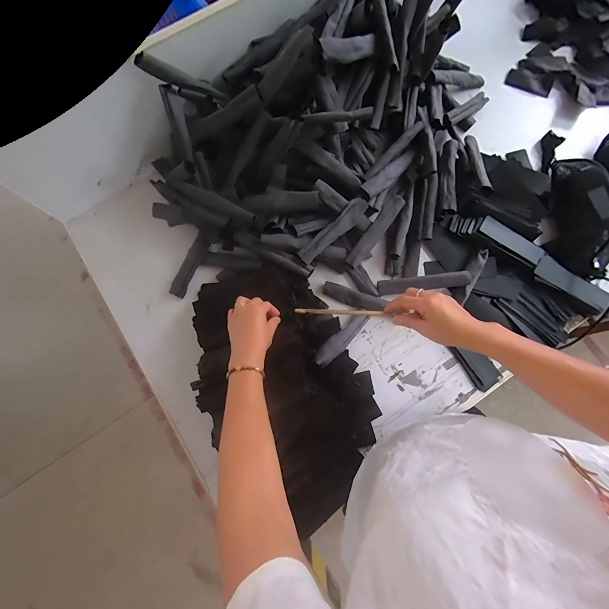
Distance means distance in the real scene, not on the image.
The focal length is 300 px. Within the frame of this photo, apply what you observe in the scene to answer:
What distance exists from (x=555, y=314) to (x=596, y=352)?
1065 mm

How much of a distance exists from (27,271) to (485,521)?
2626mm

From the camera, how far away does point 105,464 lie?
64.15 inches

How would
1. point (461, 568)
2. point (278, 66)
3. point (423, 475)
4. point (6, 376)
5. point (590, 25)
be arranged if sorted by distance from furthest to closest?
point (6, 376) > point (590, 25) > point (278, 66) > point (423, 475) > point (461, 568)

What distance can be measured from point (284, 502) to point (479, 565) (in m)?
0.207

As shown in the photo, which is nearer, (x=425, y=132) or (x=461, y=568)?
(x=461, y=568)

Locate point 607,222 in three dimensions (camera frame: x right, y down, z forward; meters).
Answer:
(0.672, -0.181, 0.656)

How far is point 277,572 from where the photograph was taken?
0.234m

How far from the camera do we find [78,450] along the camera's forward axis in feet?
5.107

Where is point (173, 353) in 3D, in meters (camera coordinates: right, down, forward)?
(-0.288, 0.107, 0.650)

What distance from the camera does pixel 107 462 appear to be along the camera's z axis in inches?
64.35

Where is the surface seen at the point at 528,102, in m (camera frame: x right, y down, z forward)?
(0.612, -0.553, 0.808)

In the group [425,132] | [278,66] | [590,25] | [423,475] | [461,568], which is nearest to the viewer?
[461,568]

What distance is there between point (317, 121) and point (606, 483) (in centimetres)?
61.2

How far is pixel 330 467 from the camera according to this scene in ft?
1.747

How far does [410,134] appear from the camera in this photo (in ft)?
2.239

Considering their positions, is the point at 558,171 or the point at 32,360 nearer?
the point at 558,171

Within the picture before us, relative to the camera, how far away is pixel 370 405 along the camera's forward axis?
0.595m

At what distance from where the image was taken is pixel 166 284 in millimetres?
695

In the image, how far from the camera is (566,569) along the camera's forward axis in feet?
0.591

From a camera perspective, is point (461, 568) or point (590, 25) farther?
point (590, 25)

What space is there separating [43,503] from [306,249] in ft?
6.203

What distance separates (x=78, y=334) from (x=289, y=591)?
7.129 feet
